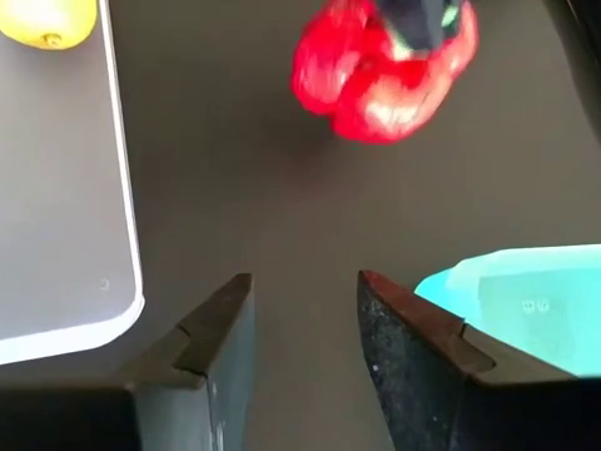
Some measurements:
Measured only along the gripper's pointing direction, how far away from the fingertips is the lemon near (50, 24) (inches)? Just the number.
4.7

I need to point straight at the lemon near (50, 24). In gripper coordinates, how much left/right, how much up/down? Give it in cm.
left by 11.1 / up by 7.8

